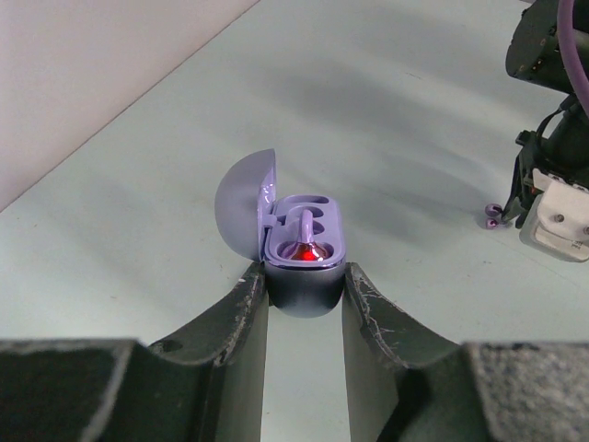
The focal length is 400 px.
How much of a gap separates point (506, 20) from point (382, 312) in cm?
68.2

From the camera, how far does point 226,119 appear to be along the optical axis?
55.3 cm

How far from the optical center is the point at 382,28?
61.6 cm

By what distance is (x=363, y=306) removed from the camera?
0.097m

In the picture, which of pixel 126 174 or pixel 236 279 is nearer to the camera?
pixel 236 279

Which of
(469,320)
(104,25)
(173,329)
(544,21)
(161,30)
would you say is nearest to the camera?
(544,21)

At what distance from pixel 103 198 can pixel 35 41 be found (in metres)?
0.189

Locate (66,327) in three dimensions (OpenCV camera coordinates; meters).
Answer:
(-0.240, 0.112, 0.427)

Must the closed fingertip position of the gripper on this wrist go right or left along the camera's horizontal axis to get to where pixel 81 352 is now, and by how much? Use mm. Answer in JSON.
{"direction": "left", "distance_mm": 24}

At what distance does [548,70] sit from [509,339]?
246 millimetres

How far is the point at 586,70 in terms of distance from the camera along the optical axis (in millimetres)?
256

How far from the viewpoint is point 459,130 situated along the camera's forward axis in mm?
501

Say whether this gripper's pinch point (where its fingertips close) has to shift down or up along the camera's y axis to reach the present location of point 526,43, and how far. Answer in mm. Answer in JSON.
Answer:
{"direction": "up", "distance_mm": 144}

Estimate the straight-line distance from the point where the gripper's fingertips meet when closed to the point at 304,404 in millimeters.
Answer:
248

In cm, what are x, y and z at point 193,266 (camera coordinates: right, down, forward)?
(-11.1, 5.1, 44.7)

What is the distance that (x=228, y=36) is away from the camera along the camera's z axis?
0.643 m

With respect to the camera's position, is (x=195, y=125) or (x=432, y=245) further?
(x=195, y=125)

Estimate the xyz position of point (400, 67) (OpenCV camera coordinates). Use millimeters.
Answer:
(155, -223, 569)

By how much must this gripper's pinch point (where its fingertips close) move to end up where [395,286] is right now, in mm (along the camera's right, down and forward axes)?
(100, 50, 260)

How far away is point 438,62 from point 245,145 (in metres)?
0.308

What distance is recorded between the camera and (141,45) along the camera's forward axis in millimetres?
564

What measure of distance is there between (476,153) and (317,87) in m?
0.236

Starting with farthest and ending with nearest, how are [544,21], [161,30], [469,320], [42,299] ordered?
[161,30] > [42,299] > [469,320] > [544,21]

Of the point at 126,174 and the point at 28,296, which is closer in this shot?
the point at 28,296

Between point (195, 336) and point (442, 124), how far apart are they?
0.504 m

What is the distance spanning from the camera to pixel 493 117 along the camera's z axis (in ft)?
1.658

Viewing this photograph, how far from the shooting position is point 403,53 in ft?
1.907
